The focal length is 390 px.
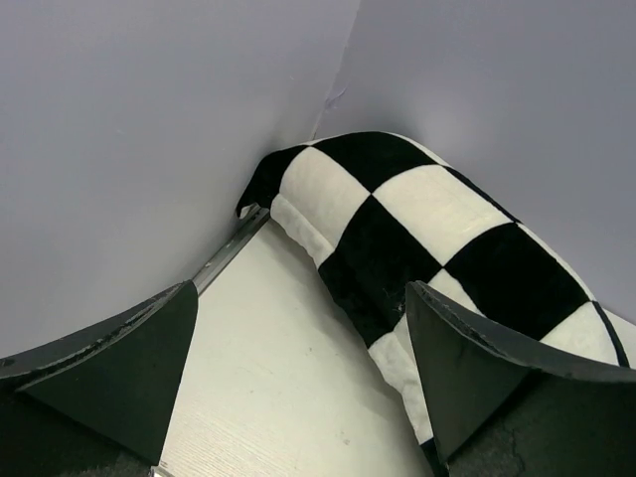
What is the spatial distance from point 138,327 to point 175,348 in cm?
2.8

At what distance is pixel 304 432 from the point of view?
1.627 ft

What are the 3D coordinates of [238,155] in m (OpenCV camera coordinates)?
(-0.114, -0.116, 0.568)

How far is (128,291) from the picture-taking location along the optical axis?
1.576 ft

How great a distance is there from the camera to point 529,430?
2.54 inches

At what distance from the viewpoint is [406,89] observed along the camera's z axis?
75.7 cm

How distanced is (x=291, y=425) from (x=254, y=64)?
1.487 ft

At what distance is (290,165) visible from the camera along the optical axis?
0.63 m

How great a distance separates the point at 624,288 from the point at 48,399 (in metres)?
1.01

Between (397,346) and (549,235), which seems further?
(549,235)

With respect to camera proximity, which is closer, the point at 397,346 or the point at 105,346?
the point at 105,346

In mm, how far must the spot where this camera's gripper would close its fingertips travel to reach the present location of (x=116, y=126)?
249

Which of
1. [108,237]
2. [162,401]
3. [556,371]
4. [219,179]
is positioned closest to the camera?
[556,371]

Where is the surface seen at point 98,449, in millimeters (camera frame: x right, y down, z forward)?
(-47, 46, 82)

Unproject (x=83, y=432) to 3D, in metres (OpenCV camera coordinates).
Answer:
(-0.047, 0.040, 0.077)

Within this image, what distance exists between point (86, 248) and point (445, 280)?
0.40 metres

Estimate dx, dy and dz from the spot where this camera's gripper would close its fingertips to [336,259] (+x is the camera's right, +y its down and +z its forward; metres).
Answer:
(0.034, 0.018, 0.423)

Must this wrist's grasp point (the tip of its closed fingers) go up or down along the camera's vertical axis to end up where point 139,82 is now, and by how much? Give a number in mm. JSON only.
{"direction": "up", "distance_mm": 138}

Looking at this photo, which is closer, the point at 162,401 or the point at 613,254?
the point at 162,401

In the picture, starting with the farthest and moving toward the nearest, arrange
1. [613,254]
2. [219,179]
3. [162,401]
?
[613,254]
[219,179]
[162,401]

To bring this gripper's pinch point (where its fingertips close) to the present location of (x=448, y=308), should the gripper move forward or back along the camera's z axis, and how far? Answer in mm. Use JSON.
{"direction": "back", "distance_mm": 39}

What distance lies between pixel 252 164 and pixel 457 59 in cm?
40.3

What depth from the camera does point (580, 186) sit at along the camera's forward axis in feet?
2.35

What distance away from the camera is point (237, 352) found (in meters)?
0.54

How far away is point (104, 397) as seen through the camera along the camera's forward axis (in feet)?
0.28

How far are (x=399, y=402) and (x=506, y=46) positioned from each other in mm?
590

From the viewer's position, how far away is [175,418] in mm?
461
